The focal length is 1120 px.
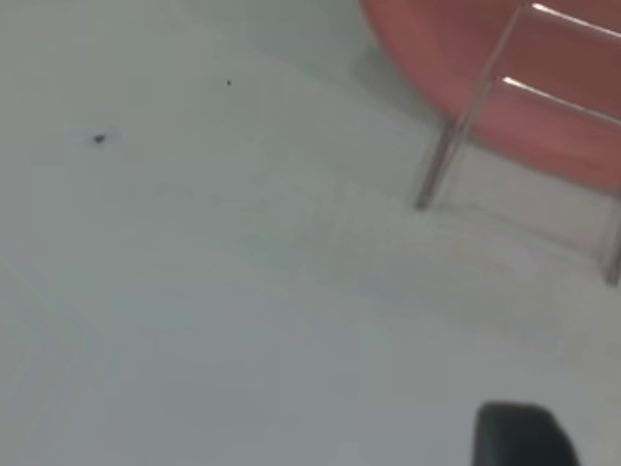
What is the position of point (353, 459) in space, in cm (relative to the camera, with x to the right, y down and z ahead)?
(1.7, 8.9, 44.8)

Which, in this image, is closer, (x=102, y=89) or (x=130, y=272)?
(x=130, y=272)

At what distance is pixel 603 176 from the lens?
501mm

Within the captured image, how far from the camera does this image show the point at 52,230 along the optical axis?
493 millimetres

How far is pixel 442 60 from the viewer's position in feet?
1.64

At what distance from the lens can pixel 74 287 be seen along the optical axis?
1.575ft

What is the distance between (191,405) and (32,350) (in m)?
0.07

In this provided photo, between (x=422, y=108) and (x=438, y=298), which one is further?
(x=422, y=108)

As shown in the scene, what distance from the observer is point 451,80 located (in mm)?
503

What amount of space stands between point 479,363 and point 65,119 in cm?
21.9

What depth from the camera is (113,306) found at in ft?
1.56

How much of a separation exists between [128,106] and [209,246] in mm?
85

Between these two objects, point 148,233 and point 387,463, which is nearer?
point 387,463

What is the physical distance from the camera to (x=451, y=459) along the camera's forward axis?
0.45 m

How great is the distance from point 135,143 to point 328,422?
0.16 meters

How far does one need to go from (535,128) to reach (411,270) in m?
0.09

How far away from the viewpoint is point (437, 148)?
516 mm

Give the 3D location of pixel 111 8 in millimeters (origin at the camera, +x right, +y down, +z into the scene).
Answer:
(-99, -112, 551)

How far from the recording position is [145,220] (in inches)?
19.52

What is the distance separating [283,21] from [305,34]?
1.3 cm

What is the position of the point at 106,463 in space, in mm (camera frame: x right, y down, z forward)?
(-81, 91, 444)
